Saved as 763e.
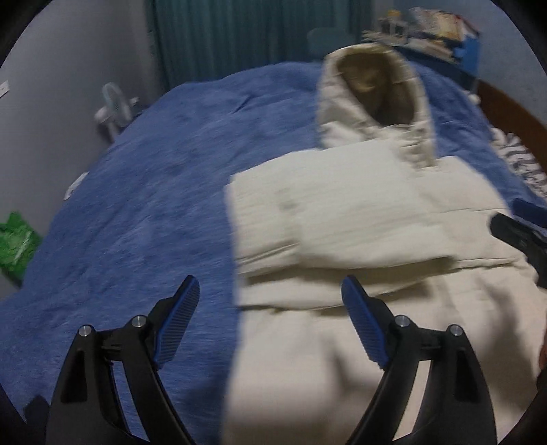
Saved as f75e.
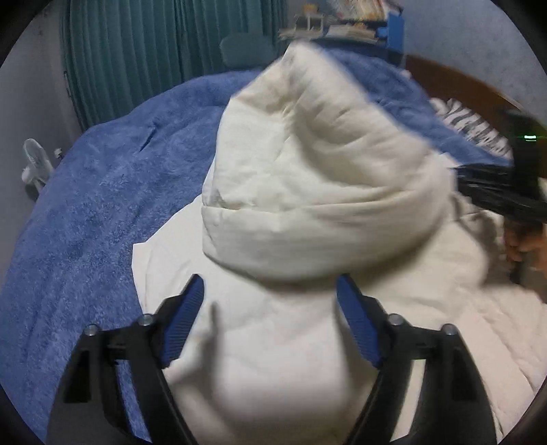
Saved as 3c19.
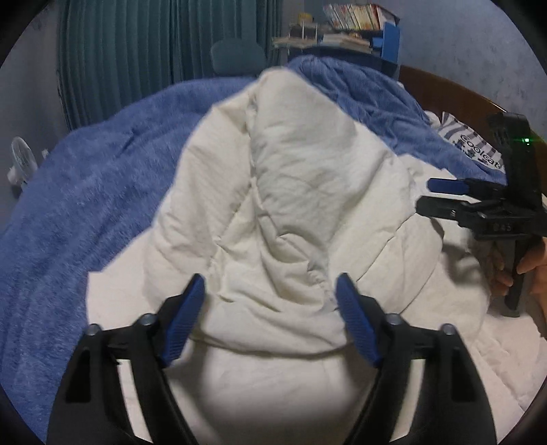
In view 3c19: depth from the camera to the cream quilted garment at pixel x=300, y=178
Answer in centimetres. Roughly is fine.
about 13 cm
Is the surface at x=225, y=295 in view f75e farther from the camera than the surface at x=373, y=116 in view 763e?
no
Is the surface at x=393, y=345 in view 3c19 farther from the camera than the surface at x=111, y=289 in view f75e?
no
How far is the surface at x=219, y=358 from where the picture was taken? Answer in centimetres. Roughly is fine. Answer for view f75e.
about 12 cm
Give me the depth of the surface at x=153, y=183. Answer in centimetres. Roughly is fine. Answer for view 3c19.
about 29 cm
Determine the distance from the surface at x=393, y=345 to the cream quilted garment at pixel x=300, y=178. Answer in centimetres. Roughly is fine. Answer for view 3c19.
about 11 cm
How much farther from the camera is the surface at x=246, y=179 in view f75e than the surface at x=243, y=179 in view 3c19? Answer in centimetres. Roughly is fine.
3 cm
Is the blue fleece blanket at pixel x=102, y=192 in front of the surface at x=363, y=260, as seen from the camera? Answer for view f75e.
no
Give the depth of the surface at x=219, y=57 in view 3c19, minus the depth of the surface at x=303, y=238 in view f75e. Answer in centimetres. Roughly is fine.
75 cm
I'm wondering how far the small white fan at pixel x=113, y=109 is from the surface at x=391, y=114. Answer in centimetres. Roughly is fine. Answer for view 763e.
about 178 cm
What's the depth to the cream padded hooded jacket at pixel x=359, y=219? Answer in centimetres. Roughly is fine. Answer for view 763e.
about 16 cm
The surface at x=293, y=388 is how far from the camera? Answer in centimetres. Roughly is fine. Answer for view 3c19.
about 11 cm
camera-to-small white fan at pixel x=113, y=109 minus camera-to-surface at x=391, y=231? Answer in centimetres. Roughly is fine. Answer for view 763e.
about 94 cm
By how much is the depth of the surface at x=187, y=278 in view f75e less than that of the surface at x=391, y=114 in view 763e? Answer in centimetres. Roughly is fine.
24 cm
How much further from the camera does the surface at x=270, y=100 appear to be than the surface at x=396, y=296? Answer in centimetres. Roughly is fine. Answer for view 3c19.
about 4 cm
